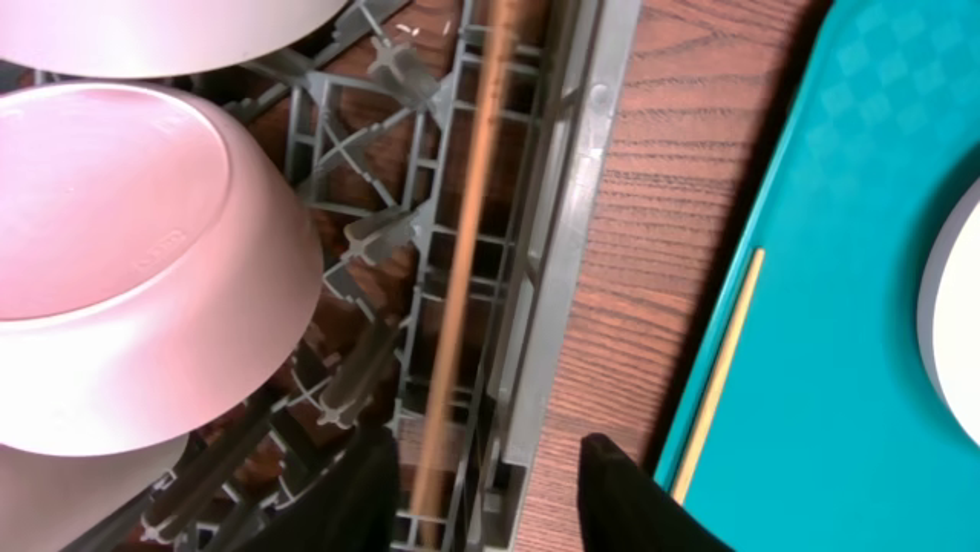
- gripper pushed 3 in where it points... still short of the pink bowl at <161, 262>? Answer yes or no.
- No
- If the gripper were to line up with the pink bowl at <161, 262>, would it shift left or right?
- Left
